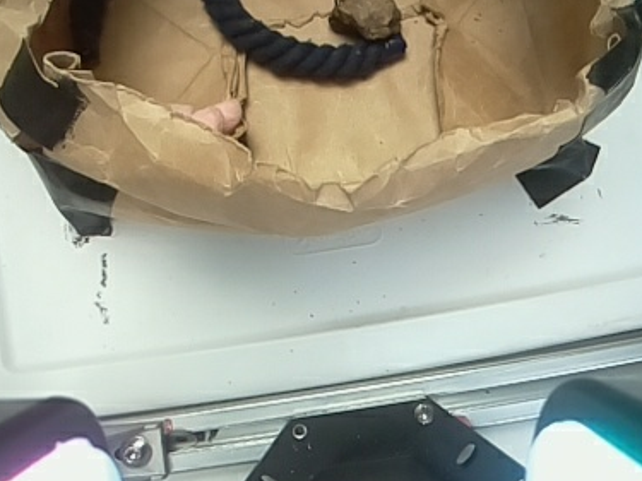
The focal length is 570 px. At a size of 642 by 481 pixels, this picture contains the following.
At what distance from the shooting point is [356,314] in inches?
11.31

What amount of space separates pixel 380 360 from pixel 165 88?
0.18 meters

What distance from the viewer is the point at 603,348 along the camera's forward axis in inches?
11.20

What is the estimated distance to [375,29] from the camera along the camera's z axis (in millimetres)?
277

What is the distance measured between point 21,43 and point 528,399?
0.27 meters

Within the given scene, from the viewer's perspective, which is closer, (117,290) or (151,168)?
(151,168)

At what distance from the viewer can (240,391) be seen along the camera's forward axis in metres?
0.28

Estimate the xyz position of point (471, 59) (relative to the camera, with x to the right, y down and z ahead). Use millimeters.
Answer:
(78, -94, 292)

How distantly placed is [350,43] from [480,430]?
0.21 meters

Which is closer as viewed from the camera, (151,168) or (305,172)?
(151,168)

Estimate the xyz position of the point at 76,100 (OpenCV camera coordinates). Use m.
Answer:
(-0.075, -0.043, 0.170)

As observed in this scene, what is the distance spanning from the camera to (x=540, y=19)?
0.941 feet

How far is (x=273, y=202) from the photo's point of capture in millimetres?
167

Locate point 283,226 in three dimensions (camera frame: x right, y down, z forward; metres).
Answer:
(-0.012, -0.005, 0.187)

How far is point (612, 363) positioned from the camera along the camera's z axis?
0.930 ft

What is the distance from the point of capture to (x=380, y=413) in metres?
0.27

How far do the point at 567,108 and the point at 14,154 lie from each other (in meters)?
0.27

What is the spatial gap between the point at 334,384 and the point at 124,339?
0.11 m

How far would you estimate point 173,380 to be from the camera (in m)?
0.28

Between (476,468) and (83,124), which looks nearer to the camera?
(83,124)

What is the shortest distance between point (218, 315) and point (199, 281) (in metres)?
0.02
